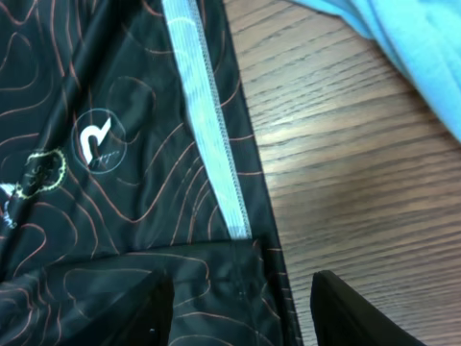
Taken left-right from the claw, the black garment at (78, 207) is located twelve centimetres to the left.
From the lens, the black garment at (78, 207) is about twenty-two centimetres away.
